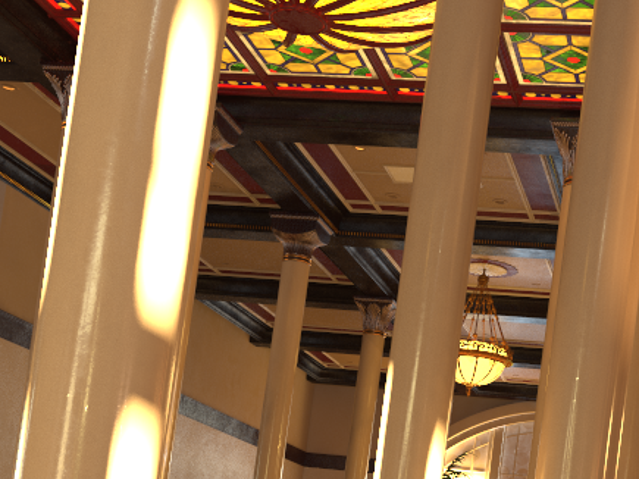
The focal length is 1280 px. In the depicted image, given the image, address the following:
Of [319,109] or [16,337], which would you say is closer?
[319,109]

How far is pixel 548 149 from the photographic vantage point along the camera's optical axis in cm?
1325

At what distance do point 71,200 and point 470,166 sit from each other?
12.3ft

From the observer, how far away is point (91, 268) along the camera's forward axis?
10.5 feet

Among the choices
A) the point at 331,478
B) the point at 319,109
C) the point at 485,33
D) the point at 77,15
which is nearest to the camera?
the point at 485,33

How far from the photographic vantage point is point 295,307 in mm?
16537

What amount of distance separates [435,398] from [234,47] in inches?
279

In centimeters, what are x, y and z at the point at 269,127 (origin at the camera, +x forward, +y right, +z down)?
(1392, -51, -110)

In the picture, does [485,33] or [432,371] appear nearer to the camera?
[432,371]

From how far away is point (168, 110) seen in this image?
3.31 m

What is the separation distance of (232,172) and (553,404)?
10.7 meters

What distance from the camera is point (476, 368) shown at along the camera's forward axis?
18.2m

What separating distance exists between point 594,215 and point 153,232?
11.9 ft

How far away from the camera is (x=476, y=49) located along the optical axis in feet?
22.6

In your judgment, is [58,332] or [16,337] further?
[16,337]

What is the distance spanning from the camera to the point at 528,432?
27.9m

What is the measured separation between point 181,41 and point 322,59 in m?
9.53

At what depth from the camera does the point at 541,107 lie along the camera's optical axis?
1290 cm

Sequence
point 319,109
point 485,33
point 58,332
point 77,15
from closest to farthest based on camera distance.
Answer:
point 58,332
point 485,33
point 77,15
point 319,109

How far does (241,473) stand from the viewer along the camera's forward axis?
25.5m

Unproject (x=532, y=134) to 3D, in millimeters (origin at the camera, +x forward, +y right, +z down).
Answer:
(13067, 2091, -1027)

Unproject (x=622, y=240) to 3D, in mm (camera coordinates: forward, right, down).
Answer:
(6390, 1493, -10)

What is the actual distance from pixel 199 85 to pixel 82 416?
871 millimetres
